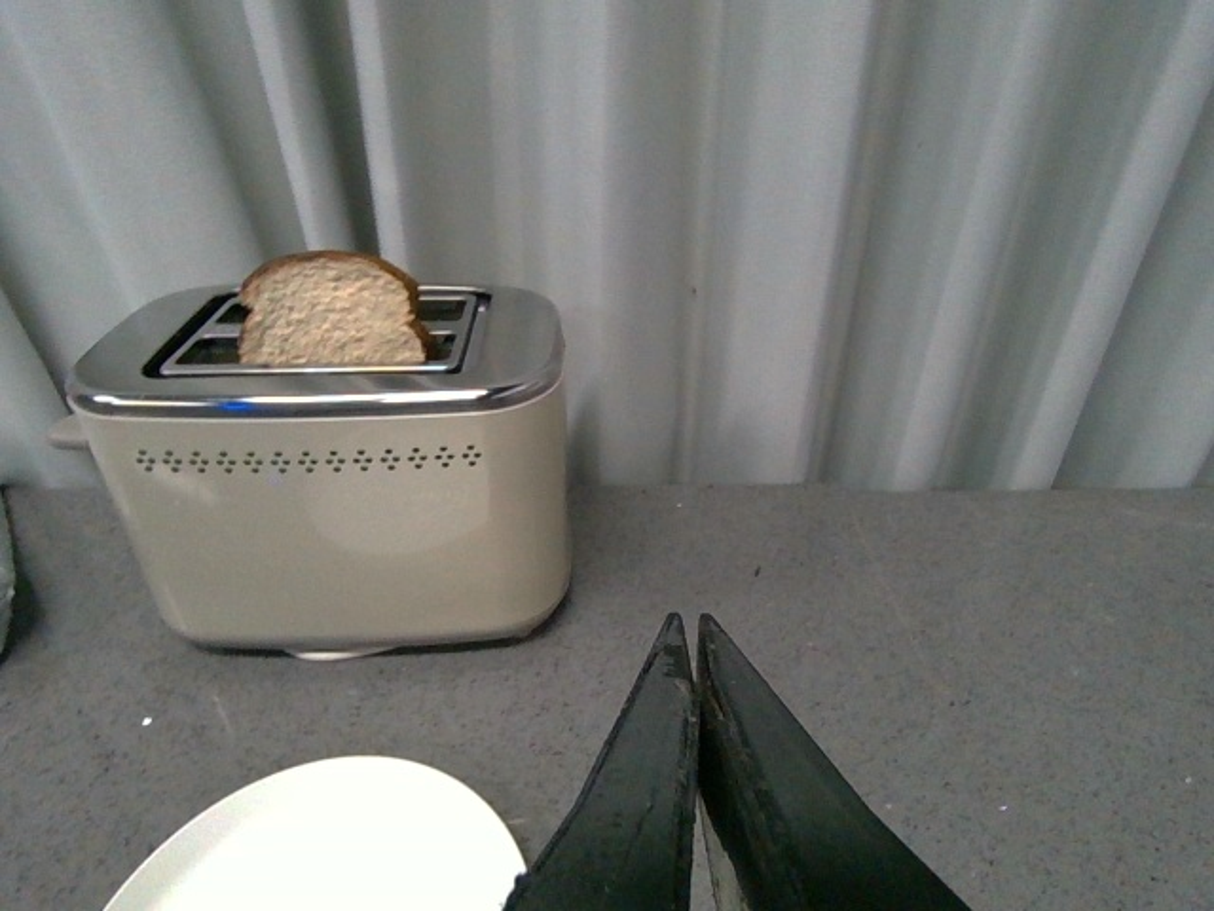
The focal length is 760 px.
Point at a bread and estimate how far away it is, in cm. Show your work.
Position in the image: (327, 308)
Endpoints: (249, 308), (416, 308)
Span in the image = 416 - 249 = 167 px
Real span: about 9.0 cm
Depth = focal length * real span / span in the image = 760 * 9.0 / 167 = 41.0 cm
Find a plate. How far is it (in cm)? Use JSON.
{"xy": [361, 834], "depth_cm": 36.1}
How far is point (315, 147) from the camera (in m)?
0.503
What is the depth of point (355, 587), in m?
0.424
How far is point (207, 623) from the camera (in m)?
0.437
